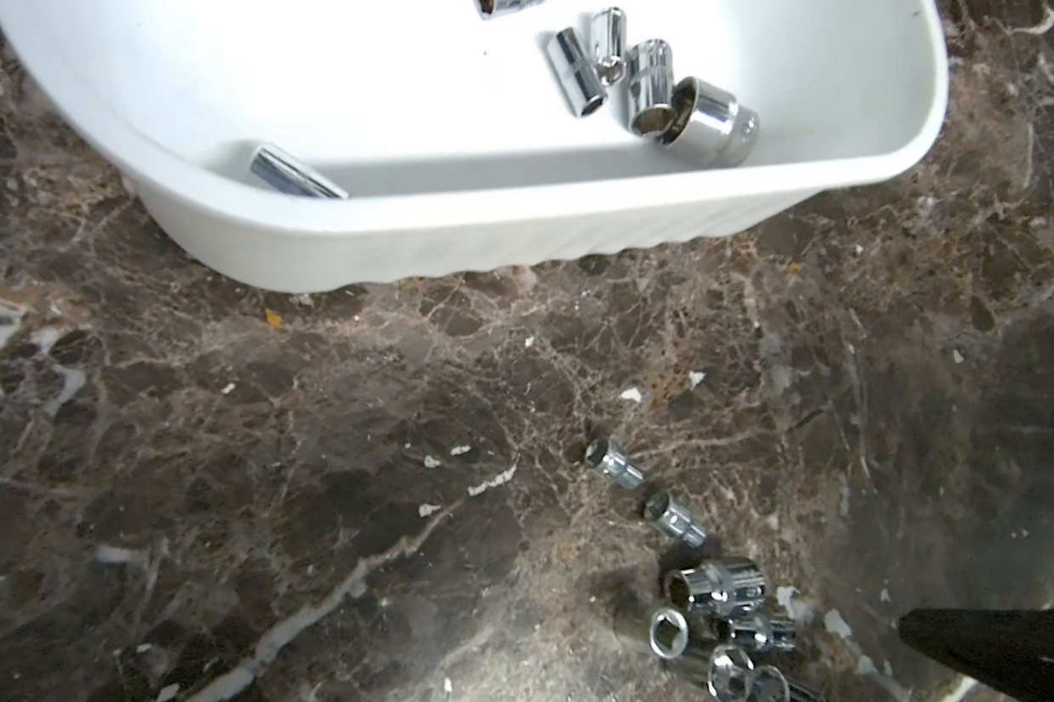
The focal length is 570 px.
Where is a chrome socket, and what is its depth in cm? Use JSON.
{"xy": [670, 513], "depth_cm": 18.2}
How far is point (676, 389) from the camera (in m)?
0.20
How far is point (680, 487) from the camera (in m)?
0.20
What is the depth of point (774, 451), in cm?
21.5
